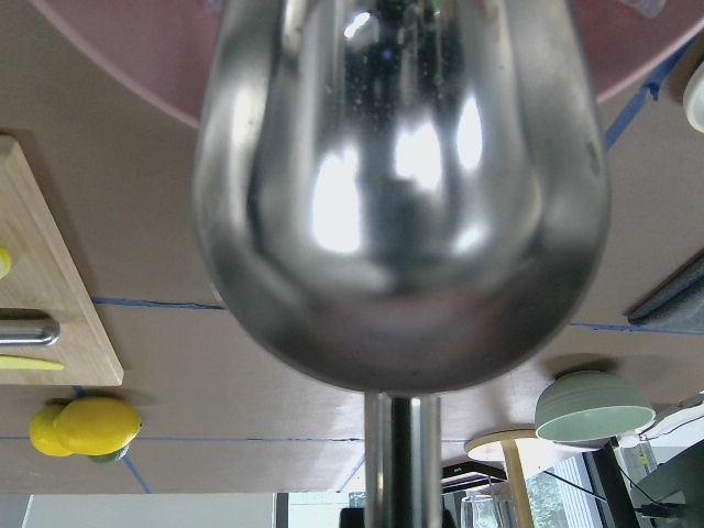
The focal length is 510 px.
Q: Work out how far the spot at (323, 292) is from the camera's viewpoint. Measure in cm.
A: 9.0 centimeters
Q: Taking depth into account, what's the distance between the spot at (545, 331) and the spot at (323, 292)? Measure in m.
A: 0.044 meters
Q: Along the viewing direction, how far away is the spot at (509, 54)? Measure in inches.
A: 3.4 inches
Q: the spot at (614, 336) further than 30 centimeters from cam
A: yes
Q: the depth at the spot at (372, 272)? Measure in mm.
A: 87 millimeters
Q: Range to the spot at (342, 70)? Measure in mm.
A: 86 millimeters
